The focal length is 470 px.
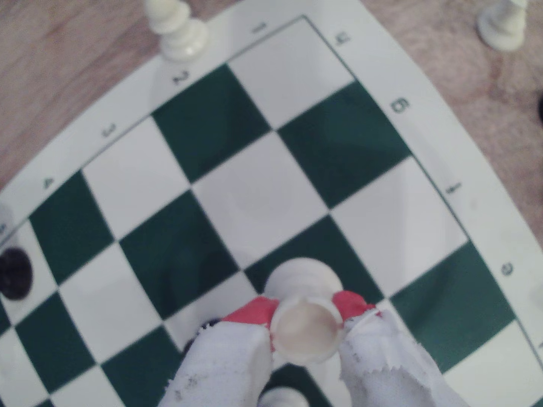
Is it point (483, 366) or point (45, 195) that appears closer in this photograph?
point (483, 366)

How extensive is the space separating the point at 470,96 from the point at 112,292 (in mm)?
161

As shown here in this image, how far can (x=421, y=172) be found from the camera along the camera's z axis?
161mm

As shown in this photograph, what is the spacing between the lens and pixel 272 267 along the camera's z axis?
16.5cm

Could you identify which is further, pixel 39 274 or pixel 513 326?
pixel 39 274

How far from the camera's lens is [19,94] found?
0.200 metres

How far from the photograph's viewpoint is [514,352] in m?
0.145

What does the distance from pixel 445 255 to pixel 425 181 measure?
1.09 inches

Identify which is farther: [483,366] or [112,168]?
[112,168]

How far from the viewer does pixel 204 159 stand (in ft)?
0.575

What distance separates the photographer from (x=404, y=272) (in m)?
0.157

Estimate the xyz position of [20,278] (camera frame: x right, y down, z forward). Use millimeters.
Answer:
(-112, 33, 175)

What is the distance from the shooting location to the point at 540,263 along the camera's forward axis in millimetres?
148

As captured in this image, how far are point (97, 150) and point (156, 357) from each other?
8.9 centimetres

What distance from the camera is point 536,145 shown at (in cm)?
15.5

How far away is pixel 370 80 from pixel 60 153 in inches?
5.35

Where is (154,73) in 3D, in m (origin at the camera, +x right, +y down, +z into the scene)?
(-0.050, -0.056, 0.185)

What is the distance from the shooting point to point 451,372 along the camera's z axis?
0.148 meters

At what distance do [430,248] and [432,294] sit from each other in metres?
0.017

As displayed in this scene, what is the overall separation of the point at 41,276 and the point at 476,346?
0.592ft

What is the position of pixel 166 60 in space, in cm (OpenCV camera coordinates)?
(-4.5, -6.1, 18.6)
